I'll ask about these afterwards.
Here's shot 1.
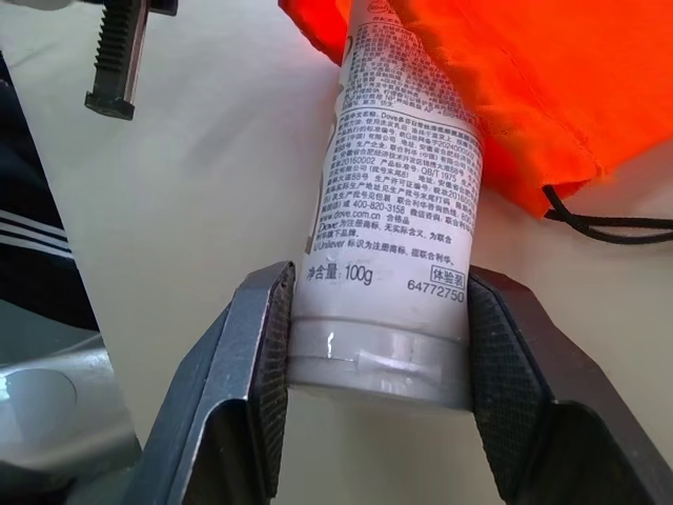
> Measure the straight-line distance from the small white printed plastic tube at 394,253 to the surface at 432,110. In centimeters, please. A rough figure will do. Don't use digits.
four centimetres
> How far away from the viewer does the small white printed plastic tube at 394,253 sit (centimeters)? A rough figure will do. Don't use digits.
eight centimetres
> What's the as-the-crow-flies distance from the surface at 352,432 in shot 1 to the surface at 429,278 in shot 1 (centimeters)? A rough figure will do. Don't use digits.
three centimetres
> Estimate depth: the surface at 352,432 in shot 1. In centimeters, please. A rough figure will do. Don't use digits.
eight centimetres
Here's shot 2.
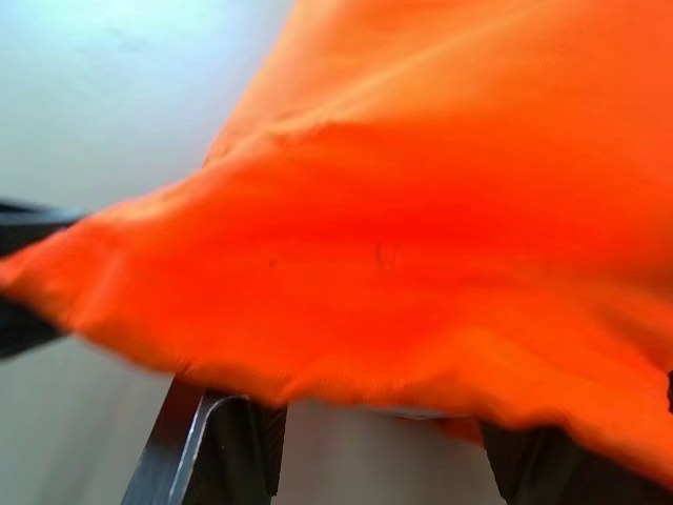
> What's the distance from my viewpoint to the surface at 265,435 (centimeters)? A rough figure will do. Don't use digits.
seven centimetres
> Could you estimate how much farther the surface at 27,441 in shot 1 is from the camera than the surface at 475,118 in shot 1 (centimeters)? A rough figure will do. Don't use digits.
sixteen centimetres
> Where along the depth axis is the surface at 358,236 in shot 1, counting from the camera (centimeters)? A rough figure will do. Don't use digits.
eight centimetres
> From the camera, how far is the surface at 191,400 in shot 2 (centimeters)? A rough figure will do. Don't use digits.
six centimetres
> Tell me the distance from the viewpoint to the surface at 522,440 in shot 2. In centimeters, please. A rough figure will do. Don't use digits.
seven centimetres
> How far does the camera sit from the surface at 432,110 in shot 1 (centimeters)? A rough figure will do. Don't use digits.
nine centimetres
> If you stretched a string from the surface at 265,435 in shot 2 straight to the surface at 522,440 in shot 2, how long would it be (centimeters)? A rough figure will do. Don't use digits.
four centimetres
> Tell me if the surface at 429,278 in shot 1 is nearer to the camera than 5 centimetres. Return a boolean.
false
